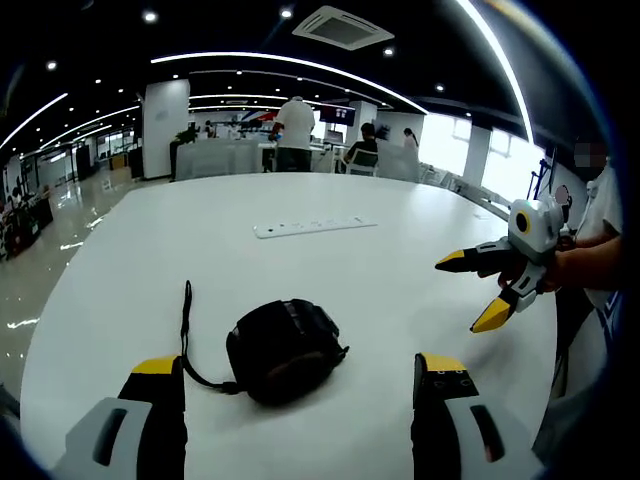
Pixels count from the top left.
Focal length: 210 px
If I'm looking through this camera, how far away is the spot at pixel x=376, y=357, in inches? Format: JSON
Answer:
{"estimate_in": 7.9}
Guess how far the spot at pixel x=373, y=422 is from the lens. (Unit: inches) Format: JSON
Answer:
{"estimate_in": 5.4}
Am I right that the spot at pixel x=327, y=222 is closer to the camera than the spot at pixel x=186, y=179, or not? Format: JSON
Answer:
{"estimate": true}
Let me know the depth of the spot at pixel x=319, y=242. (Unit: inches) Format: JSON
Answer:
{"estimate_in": 15.8}
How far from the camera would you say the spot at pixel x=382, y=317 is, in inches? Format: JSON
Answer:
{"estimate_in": 10.0}
